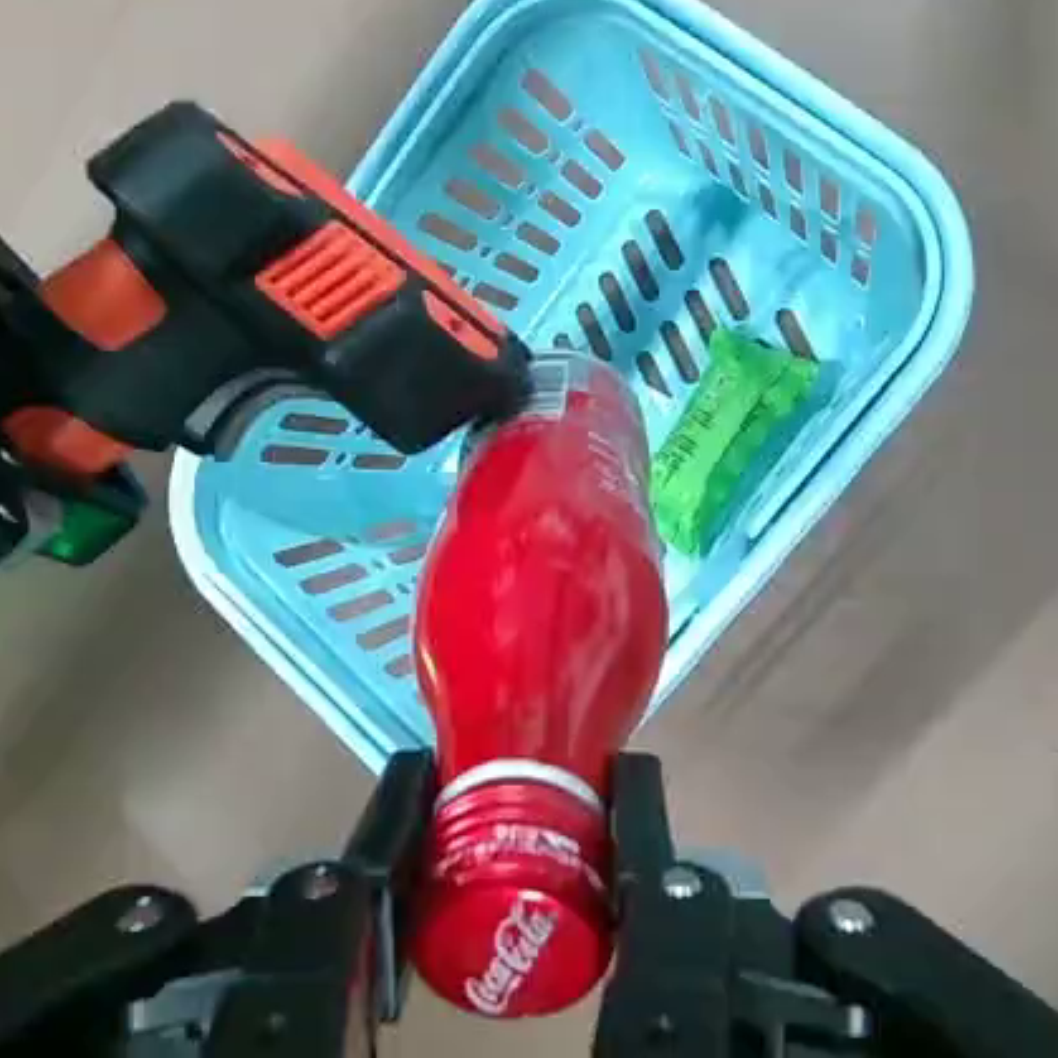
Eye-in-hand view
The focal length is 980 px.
**Question:** The green snack: how wide? (Unit: cm) Just the number.
**Answer:** 4.9

**Question:** How long is the green snack, measured along its longest visible side? (Unit: cm) Just the number.
**Answer:** 11.6

**Question:** Depth estimate for the green snack, please. (Unit: cm) Just the number.
**Answer:** 50.4

**Question:** Could you tell me how far apart the cola bottle located at x=534, y=579 and the green snack located at x=723, y=433 really are? (Unit: cm) Just the number.
**Answer:** 35.3

**Question:** Can you tell how far the cola bottle is from the camera? (Unit: cm) Just the number.
**Answer:** 16.3

